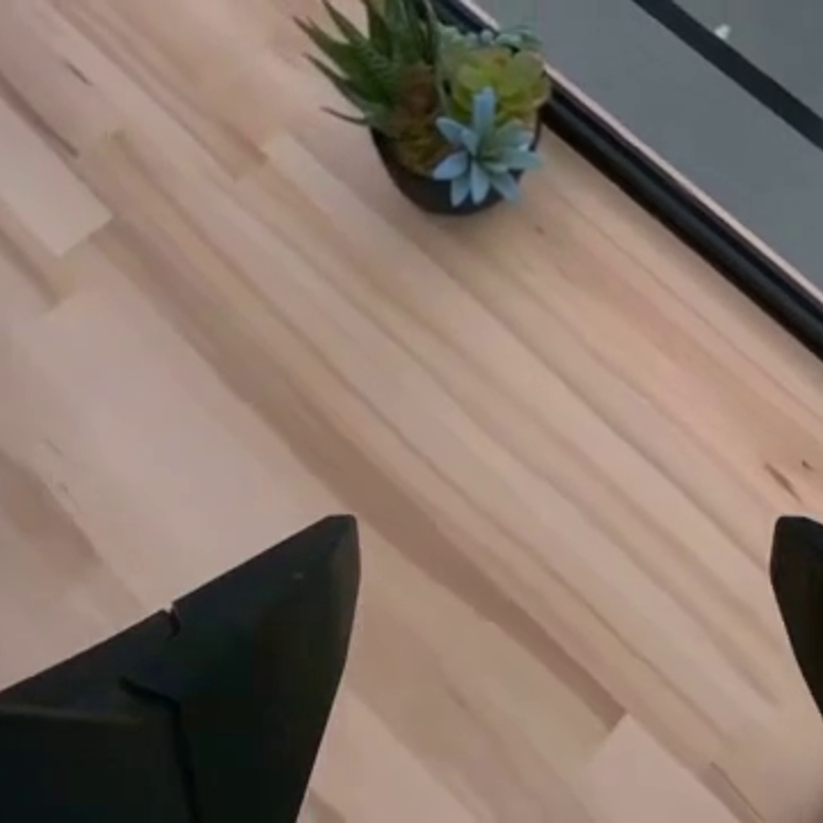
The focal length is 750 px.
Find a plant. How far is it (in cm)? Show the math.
Pixel: (492, 156)
Opposite edges: (459, 122), (514, 198)
Span in pixels = √((514 − 459)² + (198 − 122)²) = 94 px
Actual span ≈ 4.9 cm
Distance from the camera = focal length × actual span / span in pixels = 750 × 4.9 / 94 = 39.1 cm
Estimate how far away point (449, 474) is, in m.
0.431
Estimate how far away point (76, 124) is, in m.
0.479
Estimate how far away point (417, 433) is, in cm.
43.7
